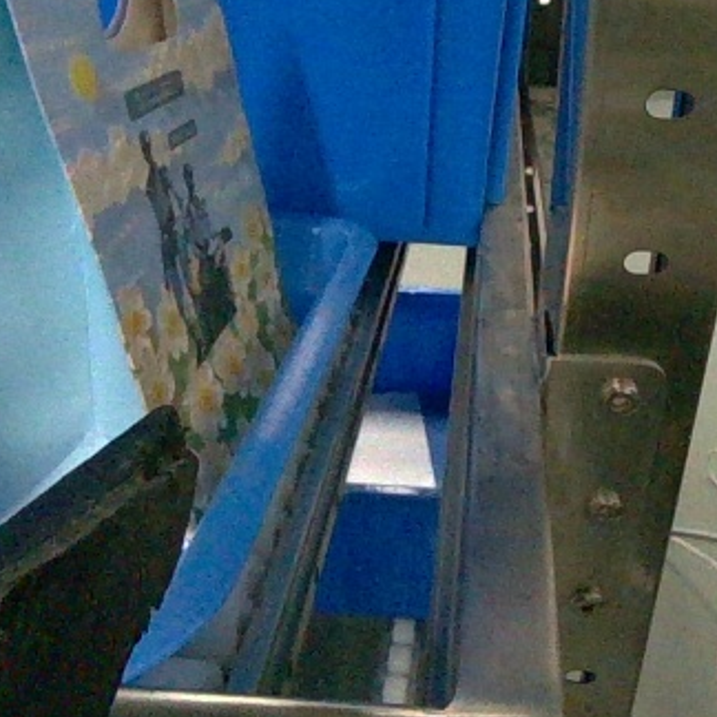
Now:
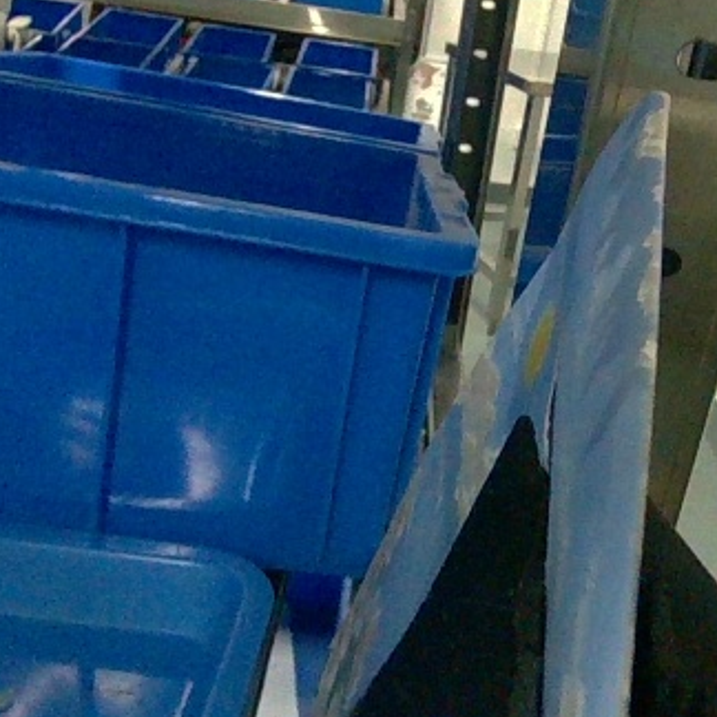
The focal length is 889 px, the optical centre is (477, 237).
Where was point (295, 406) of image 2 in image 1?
[382, 63]
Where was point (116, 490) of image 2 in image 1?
hidden
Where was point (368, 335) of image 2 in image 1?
out of view
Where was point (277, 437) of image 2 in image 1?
[368, 98]
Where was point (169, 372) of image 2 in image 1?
[255, 37]
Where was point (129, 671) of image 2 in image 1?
hidden
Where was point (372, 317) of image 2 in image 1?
out of view
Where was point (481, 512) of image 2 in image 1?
on the gripper
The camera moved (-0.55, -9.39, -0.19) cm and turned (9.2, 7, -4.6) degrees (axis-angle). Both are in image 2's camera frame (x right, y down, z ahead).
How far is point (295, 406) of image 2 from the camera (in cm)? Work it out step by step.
In image 1: (382, 63)
Lens distortion: small
Without the rotation = (382, 63) rotated by (-9.2, -7, 4.6) degrees = (282, 195)
Parallax in y = 195 - 406 = -211 px
Pixels from centre = 195 - 237 = -42 px
Depth = (focal length × move down - pixels from centre × move ahead) / parallax = (889 × (-9.39) - (-42) × (-0.19)) / (-211) = (-8347.71 - 7.98) / (-211) = -8355.69 / (-211) = 39.6 cm
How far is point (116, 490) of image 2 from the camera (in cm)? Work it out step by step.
In image 1: hidden, so can't triangulate
Estimated depth ≈ 39.2 cm
